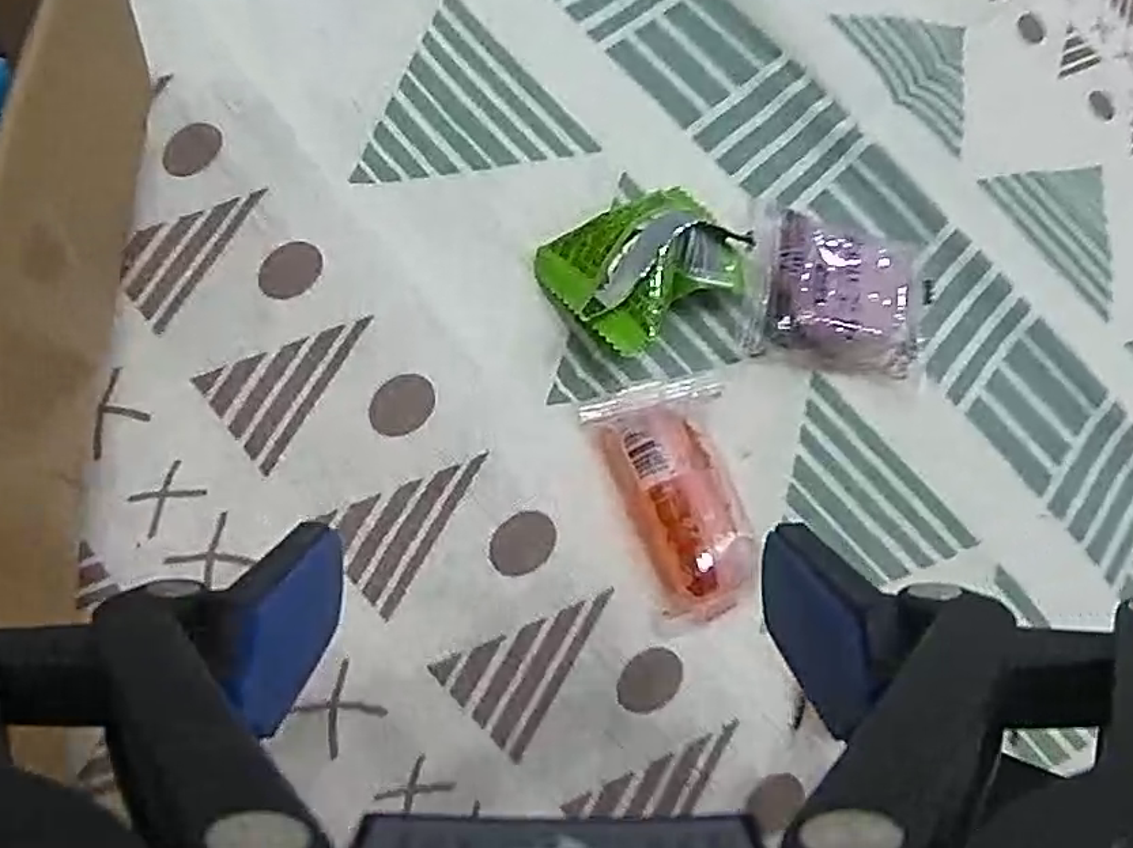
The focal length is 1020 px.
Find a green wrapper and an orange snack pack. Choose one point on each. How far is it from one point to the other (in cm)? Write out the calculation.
Green wrapper: at (635, 273), depth ≈ 26.8 cm
Orange snack pack: at (676, 498), depth ≈ 25.8 cm
Gap in the image plane ≈ 5.9 cm
Depth gap = 26.8 - 25.8 = 1.0 cm
Straight-line distance = √(gap in the image plane² + depth gap²) = √(5.9² + 1.0²) = 6.0 cm
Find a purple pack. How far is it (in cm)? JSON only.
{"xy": [833, 294], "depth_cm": 28.9}
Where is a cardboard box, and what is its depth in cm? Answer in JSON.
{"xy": [78, 158], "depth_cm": 19.4}
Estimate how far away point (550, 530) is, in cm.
25.2
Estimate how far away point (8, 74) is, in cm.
23.2
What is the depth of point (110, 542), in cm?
22.5
